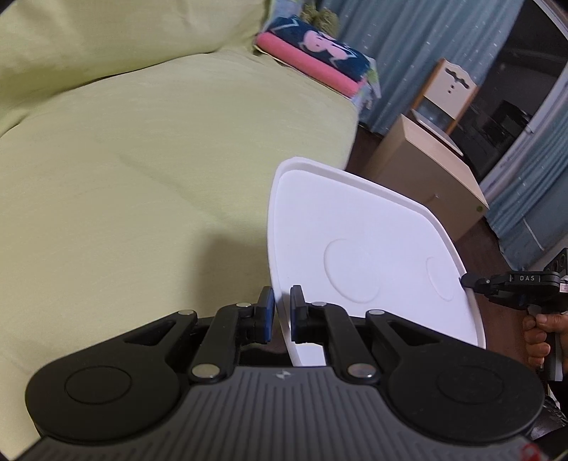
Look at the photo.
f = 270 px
Which of these is closer to the viewer: the flat white plastic lid at (355, 255) or the light wooden cabinet at (426, 170)?
=> flat white plastic lid
Which is farther away in this picture, the green-covered sofa at (142, 177) or the spot at (310, 70)?
=> spot at (310, 70)
How far back from the lens is the spot at (119, 132)? (in metres) Round it.
=> 0.34
